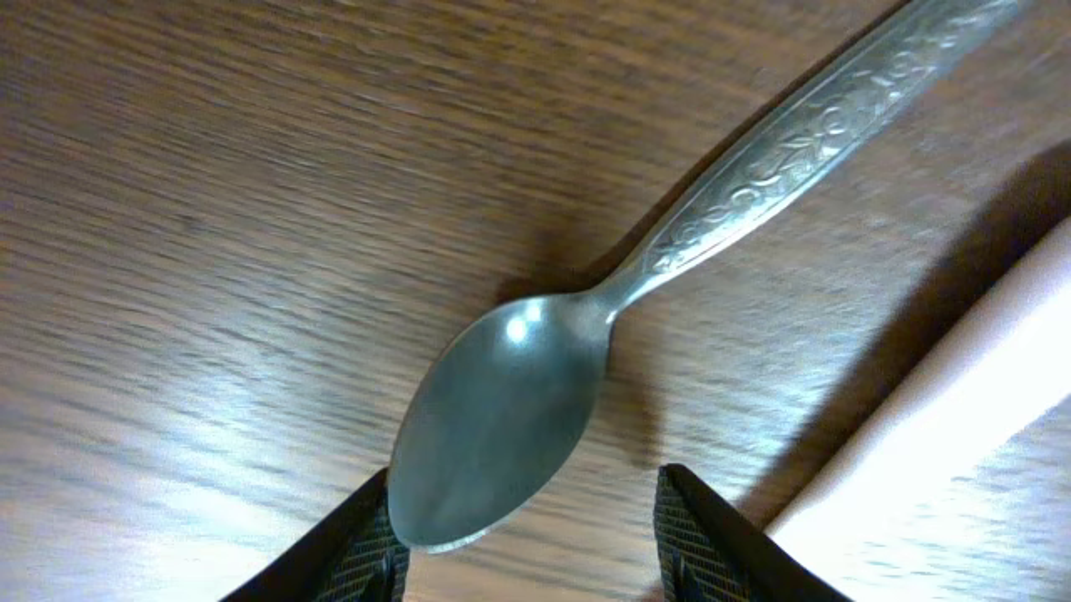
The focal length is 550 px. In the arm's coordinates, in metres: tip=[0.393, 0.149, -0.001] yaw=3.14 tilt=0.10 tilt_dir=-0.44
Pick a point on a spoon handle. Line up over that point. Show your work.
Spoon handle: pixel (854, 97)
Going straight down, the gripper lands at: (532, 494)
Gap right in the image ~ 0.042 m
Gap up in the image ~ 0.066 m
Image right, in the arm's axes = (cos(yaw), sin(yaw)) = (cos(3.14), sin(3.14)) = (-1.000, 0.002)
Image up, in the arm's axes = (-sin(yaw), cos(yaw)) = (-0.002, -1.000)
Move = gap right * image right + gap up * image up = 0.042 * (-1.000, 0.002) + 0.066 * (-0.002, -1.000) = (-0.042, -0.066) m
New position = tip + move = (0.393, 0.149) + (-0.042, -0.066) = (0.351, 0.083) m
Distance to move = sqrt((-0.042)**2 + (-0.066)**2) = 0.078 m
Lined up before the move (within 0.02 m)? 0.078 >= 0.02, so no
